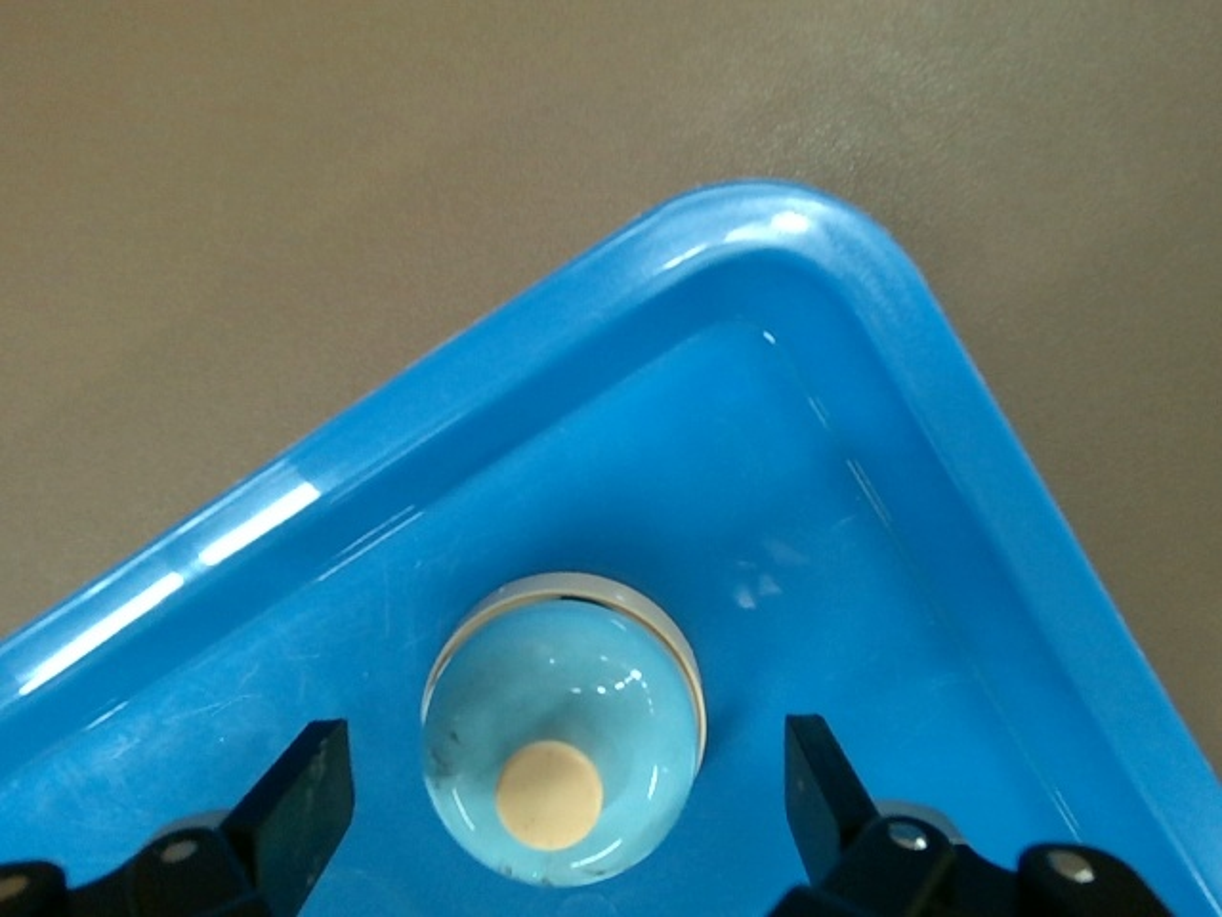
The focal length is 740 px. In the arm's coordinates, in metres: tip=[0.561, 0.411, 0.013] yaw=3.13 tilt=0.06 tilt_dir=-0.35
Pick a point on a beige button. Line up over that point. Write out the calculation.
Beige button: at (548, 788)
Going straight down, the gripper lands at: (566, 730)
Gap right in the picture: about 0.000 m
Gap up in the picture: about 0.001 m
Picture right, in the arm's axes = (cos(yaw), sin(yaw)) = (cos(3.13), sin(3.13)) = (-1.000, 0.012)
Picture up, in the arm's axes = (-sin(yaw), cos(yaw)) = (-0.012, -1.000)
Move = gap right * picture right + gap up * picture up = 0.000 * (-1.000, 0.012) + 0.001 * (-0.012, -1.000) = (0.000, -0.001) m
New position = tip + move = (0.561, 0.411) + (0.000, -0.001) = (0.561, 0.410) m
Distance to move = sqrt(0.000^2 + (-0.001)^2) = 0.001 m
Lined up before the move (within 0.02 m)? 0.001 < 0.02, so yes
